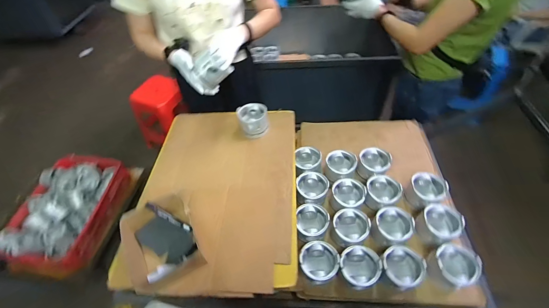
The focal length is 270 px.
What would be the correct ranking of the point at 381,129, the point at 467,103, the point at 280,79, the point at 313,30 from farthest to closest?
the point at 313,30
the point at 467,103
the point at 280,79
the point at 381,129

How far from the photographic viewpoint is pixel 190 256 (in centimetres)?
60.7

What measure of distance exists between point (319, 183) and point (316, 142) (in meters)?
0.251

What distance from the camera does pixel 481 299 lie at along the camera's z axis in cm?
71.0

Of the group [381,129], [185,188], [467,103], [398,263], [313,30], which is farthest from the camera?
[313,30]

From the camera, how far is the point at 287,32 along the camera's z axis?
2.025m

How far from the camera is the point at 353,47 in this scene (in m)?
2.008

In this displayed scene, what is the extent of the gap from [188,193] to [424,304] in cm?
75.7

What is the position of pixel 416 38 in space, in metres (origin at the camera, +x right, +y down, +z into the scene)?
(0.502, -0.410, 0.942)

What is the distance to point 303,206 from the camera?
817mm

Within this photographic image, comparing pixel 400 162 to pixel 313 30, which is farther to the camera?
pixel 313 30

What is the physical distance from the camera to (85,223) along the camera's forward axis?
1.389 meters

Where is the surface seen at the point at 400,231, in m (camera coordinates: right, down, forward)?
(0.384, 0.235, 0.814)

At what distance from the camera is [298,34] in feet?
6.656

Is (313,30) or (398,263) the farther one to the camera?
(313,30)

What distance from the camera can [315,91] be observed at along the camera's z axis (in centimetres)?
137.8

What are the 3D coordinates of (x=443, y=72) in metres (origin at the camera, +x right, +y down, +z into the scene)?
(0.648, -0.314, 1.025)

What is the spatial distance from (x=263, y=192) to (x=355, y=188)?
306mm

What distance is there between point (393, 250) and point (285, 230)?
301 mm

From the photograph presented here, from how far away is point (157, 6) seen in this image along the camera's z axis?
2.736 ft

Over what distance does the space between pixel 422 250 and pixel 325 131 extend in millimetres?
548

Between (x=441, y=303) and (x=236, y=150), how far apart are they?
2.526 ft

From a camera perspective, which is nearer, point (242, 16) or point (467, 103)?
point (242, 16)
